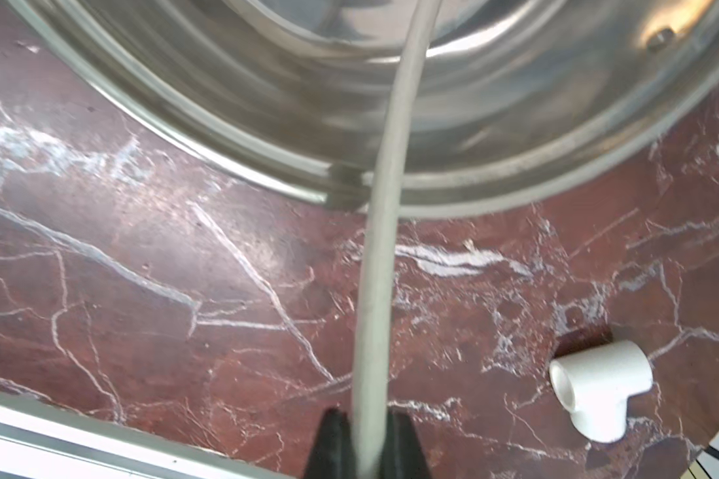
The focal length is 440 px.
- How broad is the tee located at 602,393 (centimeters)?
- About 6.7 cm.
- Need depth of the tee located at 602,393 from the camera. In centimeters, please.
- It's about 31.2 cm away.
